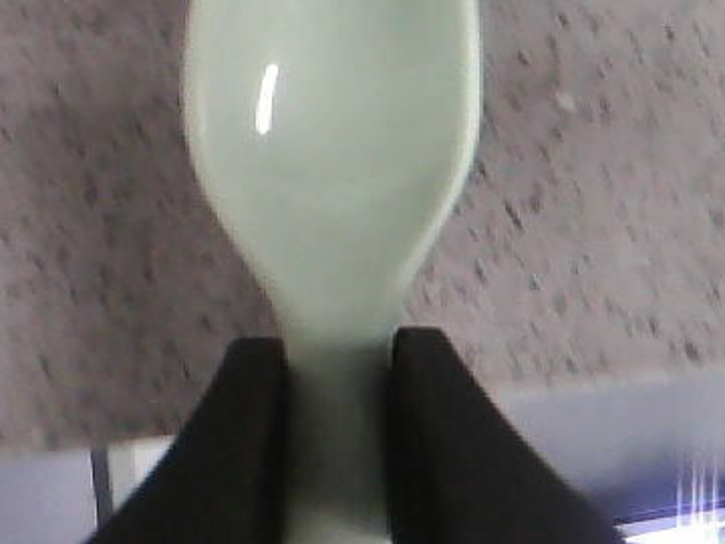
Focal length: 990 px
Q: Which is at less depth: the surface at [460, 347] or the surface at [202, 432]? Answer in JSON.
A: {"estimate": "surface at [202, 432]"}
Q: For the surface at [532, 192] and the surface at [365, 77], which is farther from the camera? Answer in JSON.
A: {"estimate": "surface at [532, 192]"}
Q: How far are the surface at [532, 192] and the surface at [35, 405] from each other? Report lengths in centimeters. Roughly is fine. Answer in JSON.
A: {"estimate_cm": 12}
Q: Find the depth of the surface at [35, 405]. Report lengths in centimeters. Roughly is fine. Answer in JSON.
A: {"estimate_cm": 23}
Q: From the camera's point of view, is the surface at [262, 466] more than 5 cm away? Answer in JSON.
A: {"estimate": true}
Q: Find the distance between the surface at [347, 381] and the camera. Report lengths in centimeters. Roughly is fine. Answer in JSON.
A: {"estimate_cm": 11}
